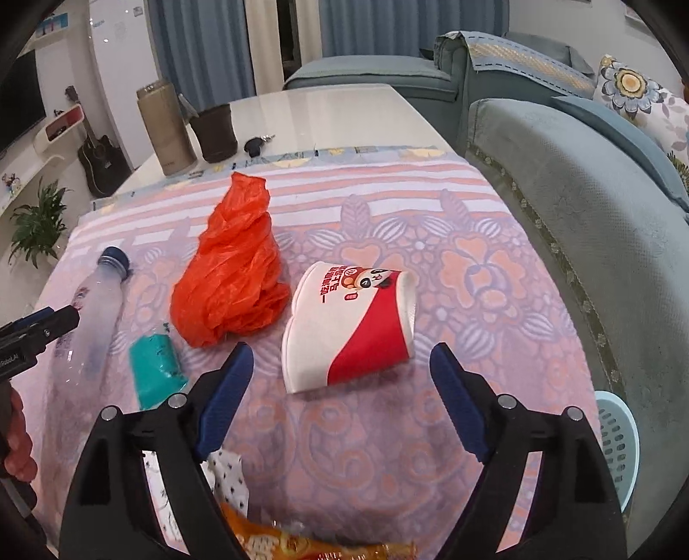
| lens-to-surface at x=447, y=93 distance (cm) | 84.7 |
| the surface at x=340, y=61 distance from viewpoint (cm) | 108.9 |
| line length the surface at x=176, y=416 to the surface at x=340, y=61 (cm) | 160.6 |
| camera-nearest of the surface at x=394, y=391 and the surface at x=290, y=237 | surface at x=394, y=391 |
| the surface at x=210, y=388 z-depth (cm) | 7.6 |
